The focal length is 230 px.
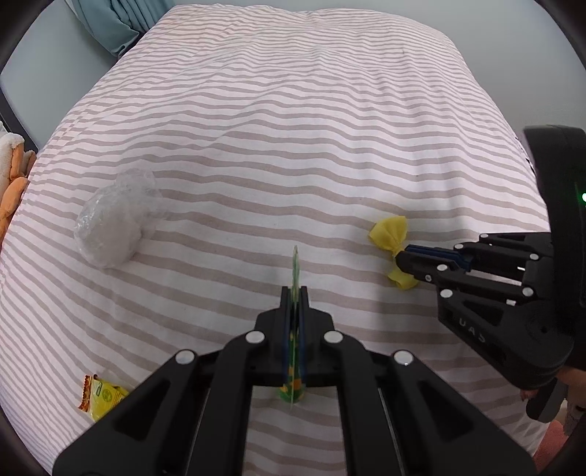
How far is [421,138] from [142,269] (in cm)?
33.3

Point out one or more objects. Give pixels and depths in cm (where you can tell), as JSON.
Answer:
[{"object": "yellow snack packet", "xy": [100, 397]}, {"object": "yellow bow", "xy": [390, 232], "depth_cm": 16.9}, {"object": "crumpled clear plastic ball", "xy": [114, 231]}, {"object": "striped bed cover", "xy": [293, 127], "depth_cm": 23.8}, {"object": "teal curtain", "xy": [109, 22]}]

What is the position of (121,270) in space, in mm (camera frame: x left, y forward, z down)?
(166, 163, 32)

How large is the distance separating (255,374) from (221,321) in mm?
96

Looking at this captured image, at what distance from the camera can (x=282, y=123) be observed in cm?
24.0

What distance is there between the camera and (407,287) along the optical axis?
0.156m

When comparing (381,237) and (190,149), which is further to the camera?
(190,149)

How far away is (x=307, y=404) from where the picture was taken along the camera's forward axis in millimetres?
125

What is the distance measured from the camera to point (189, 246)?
176 mm

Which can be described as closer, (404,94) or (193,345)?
(193,345)

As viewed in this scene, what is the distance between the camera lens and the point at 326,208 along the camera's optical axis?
196mm

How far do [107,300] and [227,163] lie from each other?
18.6 cm

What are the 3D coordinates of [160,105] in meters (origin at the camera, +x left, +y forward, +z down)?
(0.216, 0.263, -0.210)

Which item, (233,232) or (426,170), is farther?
(426,170)

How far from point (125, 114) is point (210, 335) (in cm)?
38.6

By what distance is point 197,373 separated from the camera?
62 mm

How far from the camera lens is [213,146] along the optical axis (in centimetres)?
22.4

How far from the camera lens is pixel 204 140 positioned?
0.229 metres
